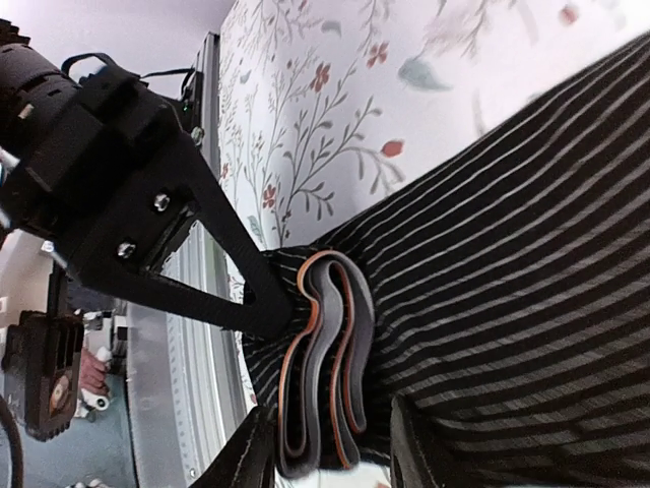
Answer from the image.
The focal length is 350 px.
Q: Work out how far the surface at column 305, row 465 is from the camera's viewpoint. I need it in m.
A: It's 0.092 m away.
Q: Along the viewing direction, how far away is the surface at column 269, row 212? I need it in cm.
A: Around 20.3 cm.
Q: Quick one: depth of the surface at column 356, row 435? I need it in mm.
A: 99 mm.
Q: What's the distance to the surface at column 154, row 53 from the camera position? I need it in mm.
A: That's 510 mm.
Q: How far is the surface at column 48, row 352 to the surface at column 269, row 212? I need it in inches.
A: Somewhere around 5.6 in.
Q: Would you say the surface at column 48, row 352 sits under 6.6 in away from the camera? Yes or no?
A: Yes.
